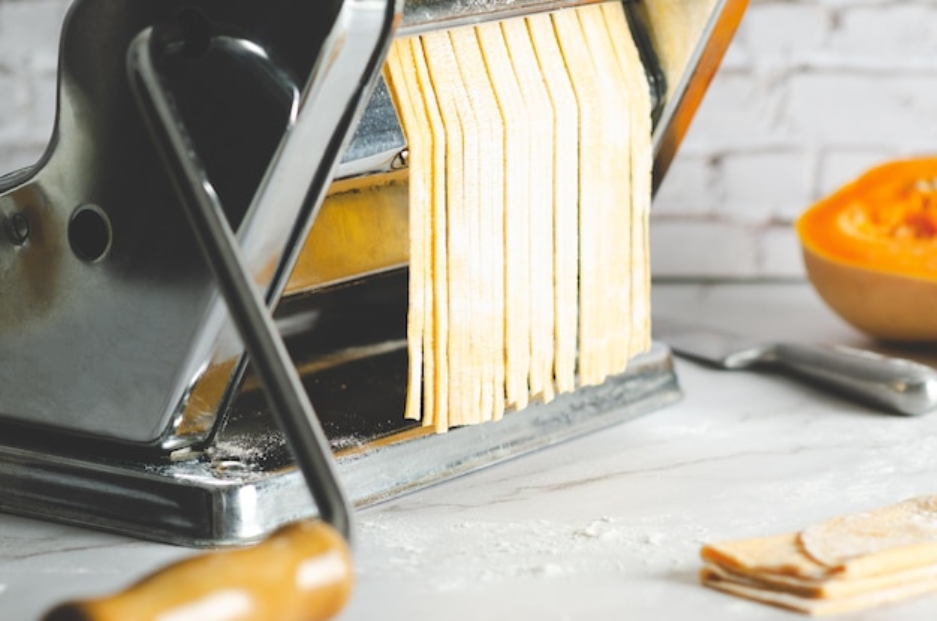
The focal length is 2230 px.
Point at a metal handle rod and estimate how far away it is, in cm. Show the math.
Location: (235, 283)
Edge pixels: (136, 36), (348, 539)
Size in pixels = sqrt((348 - 136)^2 + (539 - 36)^2) = 546 px
Real size: about 12.5 cm
Distance = focal length * real size / size in pixels = 2230 * 12.5 / 546 = 51.1 cm
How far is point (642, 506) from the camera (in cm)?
59.9
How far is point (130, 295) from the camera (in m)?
0.56
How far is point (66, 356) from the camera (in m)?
0.57
